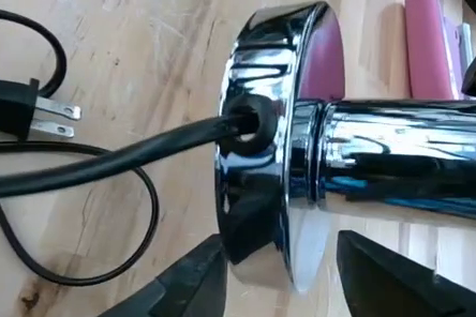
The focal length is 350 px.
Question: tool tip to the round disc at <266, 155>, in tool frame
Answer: Left 0.2 inches / up 1.3 inches / back 0.4 inches

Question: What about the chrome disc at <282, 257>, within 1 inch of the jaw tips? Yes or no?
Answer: Yes

